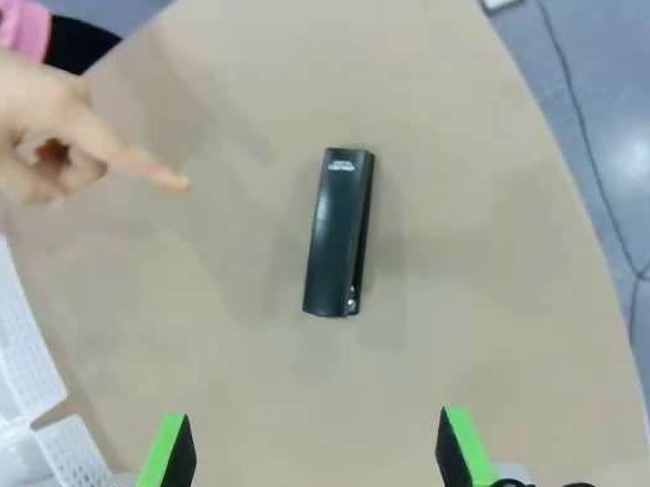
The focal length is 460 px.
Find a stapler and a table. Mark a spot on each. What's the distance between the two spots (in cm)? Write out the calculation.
Stapler: pixel (338, 232), depth ≈ 28.5 cm
Table: pixel (497, 294), depth ≈ 31.1 cm
Offset in the image plane ≈ 12.3 cm
Depth offset = 31.1 - 28.5 = 2.6 cm
Total distance = sqrt(offset in the image plane^2 + depth offset^2) = sqrt(12.3^2 + 2.6^2) = 12.6 cm
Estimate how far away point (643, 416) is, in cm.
29.2
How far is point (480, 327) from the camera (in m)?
0.318
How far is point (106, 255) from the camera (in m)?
0.390
